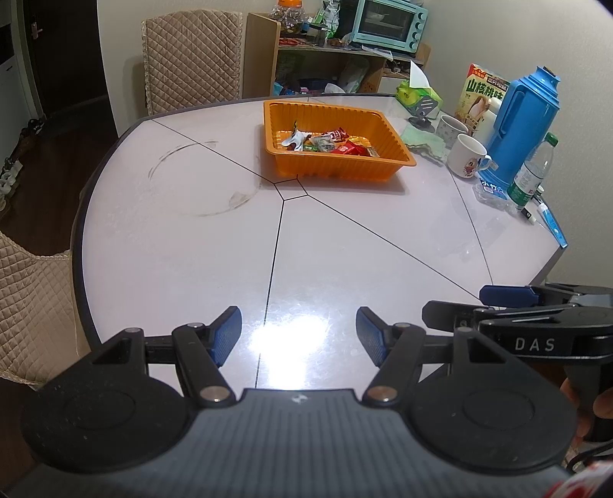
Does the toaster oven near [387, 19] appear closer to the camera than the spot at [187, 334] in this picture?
no
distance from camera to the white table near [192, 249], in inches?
roughly 15.3 inches
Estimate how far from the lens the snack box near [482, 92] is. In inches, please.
roughly 25.6 inches
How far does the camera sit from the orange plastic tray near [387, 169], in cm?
roughly 50.9 centimeters
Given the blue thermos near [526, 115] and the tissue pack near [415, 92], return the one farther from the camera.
the tissue pack
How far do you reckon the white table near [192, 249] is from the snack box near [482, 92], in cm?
roughly 89.2 centimeters
